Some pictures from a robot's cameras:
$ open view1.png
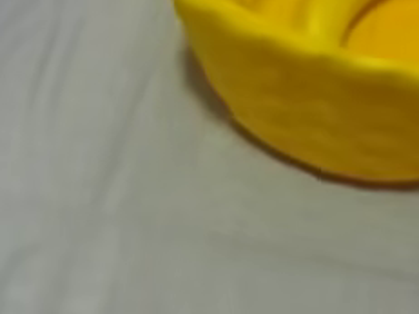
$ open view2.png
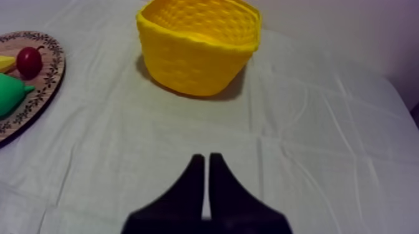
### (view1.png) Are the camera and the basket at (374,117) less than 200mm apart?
no

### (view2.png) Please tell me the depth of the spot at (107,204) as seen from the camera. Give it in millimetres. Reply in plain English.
The z-distance from the camera to the spot at (107,204) is 232mm.

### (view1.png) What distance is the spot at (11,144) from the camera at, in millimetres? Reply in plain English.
The spot at (11,144) lies at roughly 357mm from the camera.

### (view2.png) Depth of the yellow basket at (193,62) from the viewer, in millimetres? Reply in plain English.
The distance from the camera to the yellow basket at (193,62) is 313mm.

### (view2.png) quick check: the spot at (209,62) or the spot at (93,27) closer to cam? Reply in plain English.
In the depth comparison of the spot at (209,62) and the spot at (93,27), the closer one is the spot at (209,62).

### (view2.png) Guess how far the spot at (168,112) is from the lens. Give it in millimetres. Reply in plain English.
The camera depth at the spot at (168,112) is 342mm.

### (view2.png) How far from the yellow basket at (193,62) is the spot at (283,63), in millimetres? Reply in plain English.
Taking depth into account, the spot at (283,63) and the yellow basket at (193,62) are 279mm apart.

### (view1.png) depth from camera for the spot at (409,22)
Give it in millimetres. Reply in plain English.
Seen from the camera, the spot at (409,22) lies at a depth of 382mm.

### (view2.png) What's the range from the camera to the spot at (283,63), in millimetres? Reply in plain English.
The z-distance from the camera to the spot at (283,63) is 518mm.

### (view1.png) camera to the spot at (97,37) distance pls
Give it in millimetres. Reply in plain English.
The camera's distance to the spot at (97,37) comes out to 388mm.

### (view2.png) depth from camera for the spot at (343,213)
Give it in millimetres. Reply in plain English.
From the lens, the spot at (343,213) is about 298mm away.

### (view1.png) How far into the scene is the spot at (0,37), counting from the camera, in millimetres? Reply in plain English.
The spot at (0,37) lies at roughly 394mm from the camera.

